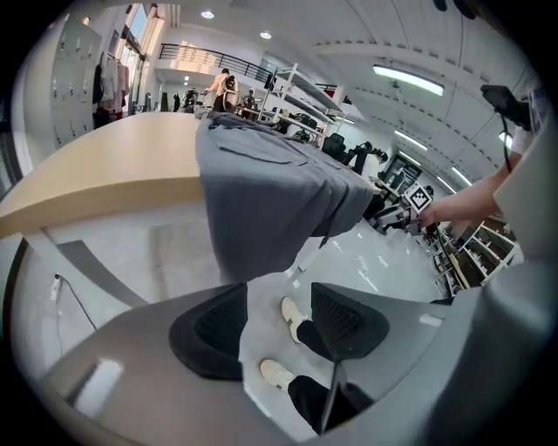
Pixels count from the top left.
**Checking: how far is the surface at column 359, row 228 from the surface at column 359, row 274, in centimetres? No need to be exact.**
Roughly 98 centimetres.

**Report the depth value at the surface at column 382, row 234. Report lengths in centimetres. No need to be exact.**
212 centimetres or so.

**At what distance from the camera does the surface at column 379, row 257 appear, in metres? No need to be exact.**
It's roughly 1.56 metres from the lens.

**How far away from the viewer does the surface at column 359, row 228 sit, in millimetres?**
Somewhere near 1915 millimetres.

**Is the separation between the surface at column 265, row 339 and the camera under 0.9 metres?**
Yes.

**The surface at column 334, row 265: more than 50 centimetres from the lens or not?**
Yes.

